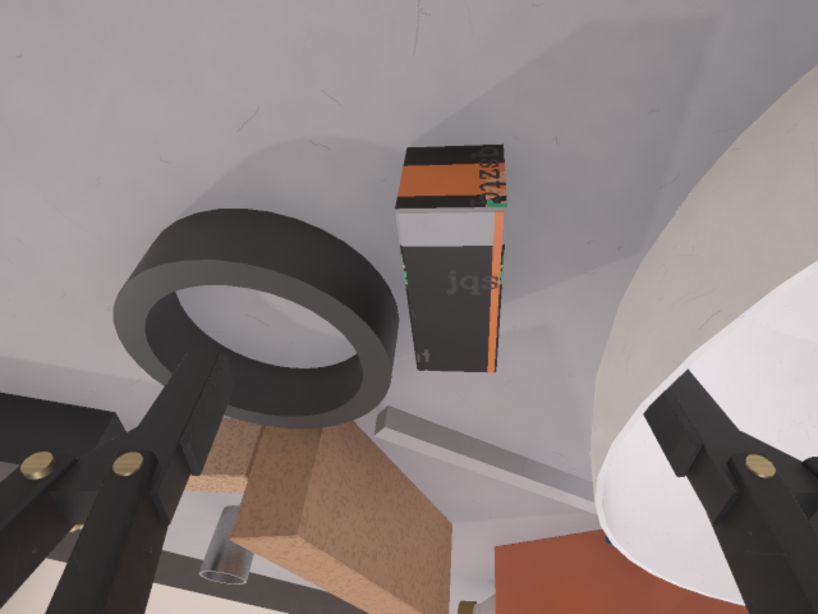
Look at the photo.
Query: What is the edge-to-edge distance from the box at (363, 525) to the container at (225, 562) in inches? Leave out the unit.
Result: 4
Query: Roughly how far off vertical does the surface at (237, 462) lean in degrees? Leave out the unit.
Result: 0
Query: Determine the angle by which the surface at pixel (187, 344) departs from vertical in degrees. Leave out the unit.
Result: 0
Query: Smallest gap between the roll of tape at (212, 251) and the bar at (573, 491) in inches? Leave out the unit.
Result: 1
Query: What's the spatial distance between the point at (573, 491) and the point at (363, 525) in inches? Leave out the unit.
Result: 4
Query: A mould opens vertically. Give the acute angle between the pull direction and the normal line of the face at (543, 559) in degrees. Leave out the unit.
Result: 90
